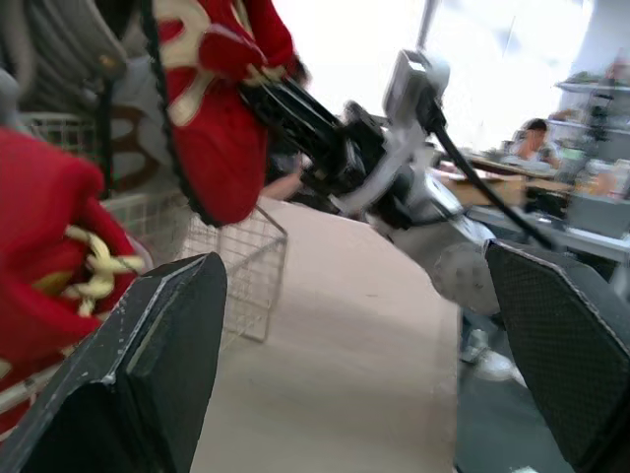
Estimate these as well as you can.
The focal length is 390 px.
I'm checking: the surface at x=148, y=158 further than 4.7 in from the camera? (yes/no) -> yes
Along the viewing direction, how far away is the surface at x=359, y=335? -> about 15.8 in
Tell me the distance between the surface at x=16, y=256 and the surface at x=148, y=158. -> about 6.4 in
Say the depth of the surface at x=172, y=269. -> about 3.1 in
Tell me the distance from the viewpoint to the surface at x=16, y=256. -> about 4.9 in
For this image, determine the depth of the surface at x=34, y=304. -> about 5.0 in
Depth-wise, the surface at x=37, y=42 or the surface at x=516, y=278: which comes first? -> the surface at x=516, y=278
